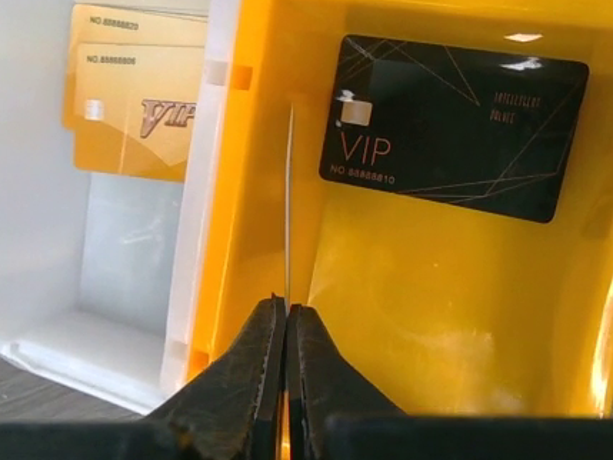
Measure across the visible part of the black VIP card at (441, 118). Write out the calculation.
Physical size ≈ 8.4 cm
Endpoints: (335, 98), (571, 144)
Size in the image = √((571 - 335)² + (144 - 98)²) = 240 px
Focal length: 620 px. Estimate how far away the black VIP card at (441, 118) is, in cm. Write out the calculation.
Depth = focal length · physical size / size in the image = 620 · 8.4 / 240 = 21.7 cm
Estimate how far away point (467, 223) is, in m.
0.237
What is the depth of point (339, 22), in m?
0.202
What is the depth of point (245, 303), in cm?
20.7
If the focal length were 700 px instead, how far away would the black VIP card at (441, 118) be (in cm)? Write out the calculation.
Depth = focal length · physical size / size in the image = 700 · 8.4 / 240 = 24.5 cm
